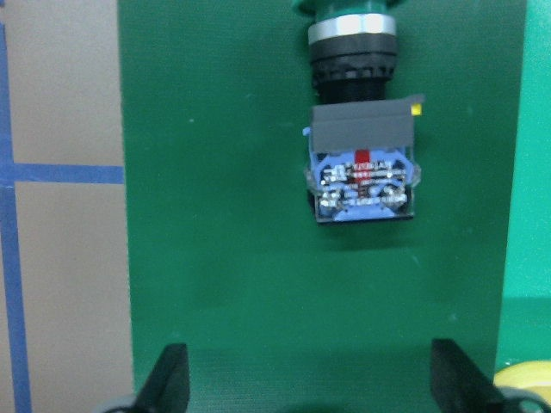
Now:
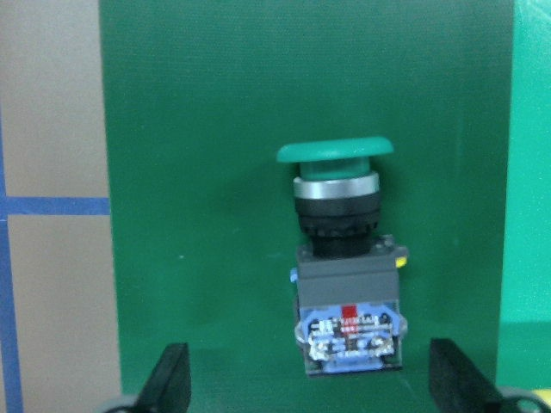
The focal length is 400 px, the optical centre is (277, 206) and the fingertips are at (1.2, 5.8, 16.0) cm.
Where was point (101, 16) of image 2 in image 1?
out of view
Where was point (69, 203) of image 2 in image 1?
[77, 171]
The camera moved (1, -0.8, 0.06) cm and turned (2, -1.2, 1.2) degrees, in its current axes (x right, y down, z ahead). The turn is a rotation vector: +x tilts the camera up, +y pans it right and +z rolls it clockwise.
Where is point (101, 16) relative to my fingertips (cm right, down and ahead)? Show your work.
Same point in image 1: out of view, so can't triangulate
Estimated depth ≈ 14.1 cm
Right of the camera = (x - centre x) * depth / focal length = (101 - 277) * 14.1 / 400 = -6.2 cm
Down from the camera = (y - centre y) * depth / focal length = (16 - 206) * 14.1 / 400 = -6.7 cm
From the fingertips = (right, down, depth) - fingertips = (-6.2, -6.7, 14.1) - (1.2, 5.8, 16.0) = (-7.4, -12.5, -1.9) cm
Between the fingers? no
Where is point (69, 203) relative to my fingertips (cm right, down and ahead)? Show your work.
Same point in image 1: (77, 171)
Lens distortion: small
Corrected for the turn = (77, 171) rotated by (-2, 1.2, -1.2) degrees = (87, 189)
Parallax in x = 87 - 69 = 18 px
Pixels from centre = 87 - 277 = -190 px
Depth = (focal length * move right - pixels from centre * move ahead) / parallax = (400 * 1 - (-190) * 0.06) / 18 = (400 - (-11.4)) / 18 = 411.4 / 18 = 22.9 cm
Right of the camera = (x - centre x) * depth / focal length = (69 - 277) * 22.9 / 400 = -11.9 cm
Down from the camera = (y - centre y) * depth / focal length = (203 - 206) * 22.9 / 400 = -0.2 cm
From the fingertips = (right, down, depth) - fingertips = (-11.9, -0.2, 22.9) - (1.2, 5.8, 16.0) = (-13.1, -6.0, 6.9) cm
Between the fingers? no
